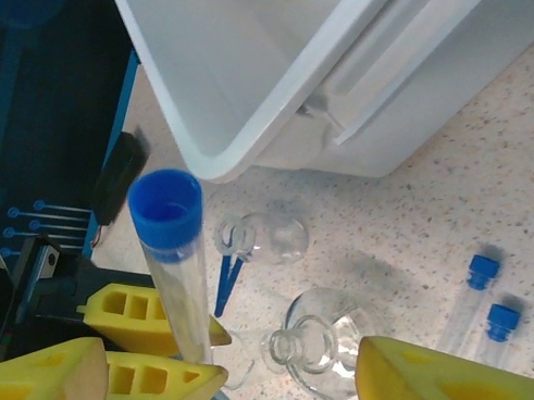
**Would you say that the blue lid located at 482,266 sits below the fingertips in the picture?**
no

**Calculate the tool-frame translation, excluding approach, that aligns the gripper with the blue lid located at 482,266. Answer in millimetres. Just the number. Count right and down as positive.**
159, 82

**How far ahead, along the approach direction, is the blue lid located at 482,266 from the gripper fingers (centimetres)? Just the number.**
15.1

